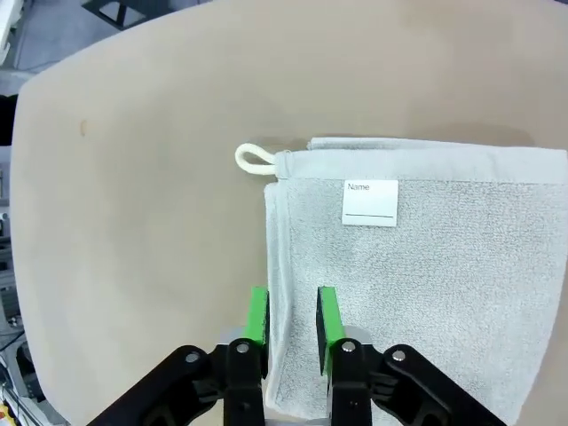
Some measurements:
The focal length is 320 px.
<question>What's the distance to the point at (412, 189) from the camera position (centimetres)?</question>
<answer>Roughly 17.4 centimetres</answer>
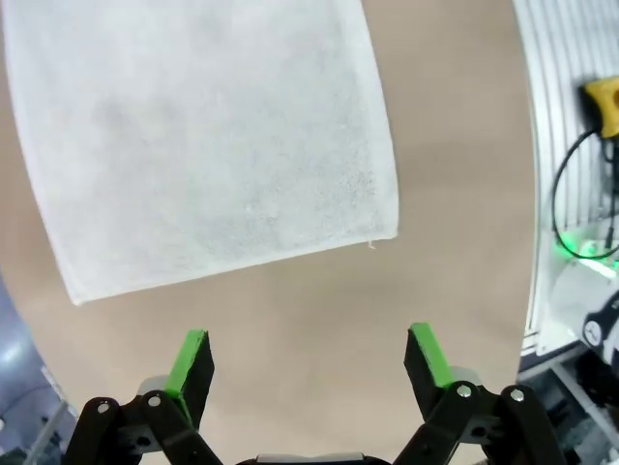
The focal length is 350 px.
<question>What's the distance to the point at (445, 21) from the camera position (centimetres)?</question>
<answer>Roughly 23.9 centimetres</answer>
